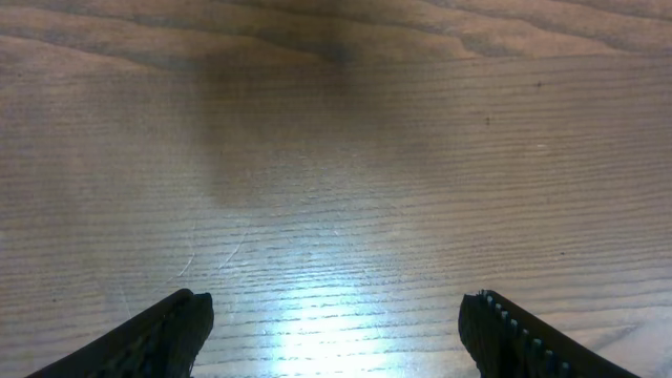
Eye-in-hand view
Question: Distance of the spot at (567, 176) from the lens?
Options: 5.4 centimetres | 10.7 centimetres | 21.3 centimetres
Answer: 21.3 centimetres

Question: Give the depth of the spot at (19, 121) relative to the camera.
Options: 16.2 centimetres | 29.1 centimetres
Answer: 16.2 centimetres

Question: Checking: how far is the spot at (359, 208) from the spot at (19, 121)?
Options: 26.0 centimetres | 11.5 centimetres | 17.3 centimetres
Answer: 17.3 centimetres

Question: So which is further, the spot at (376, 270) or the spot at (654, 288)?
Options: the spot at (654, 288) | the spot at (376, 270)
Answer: the spot at (654, 288)

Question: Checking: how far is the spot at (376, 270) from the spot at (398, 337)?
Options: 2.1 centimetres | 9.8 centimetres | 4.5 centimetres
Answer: 4.5 centimetres

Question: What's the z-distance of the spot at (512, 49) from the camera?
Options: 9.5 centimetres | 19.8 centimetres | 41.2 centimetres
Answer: 19.8 centimetres

